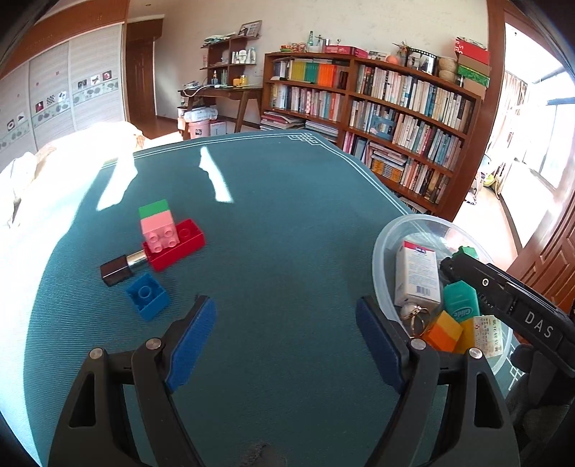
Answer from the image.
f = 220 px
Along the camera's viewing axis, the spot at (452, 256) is 0.24 metres out.
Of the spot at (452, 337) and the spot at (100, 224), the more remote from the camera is the spot at (100, 224).
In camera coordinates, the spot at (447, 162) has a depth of 0.98 metres.
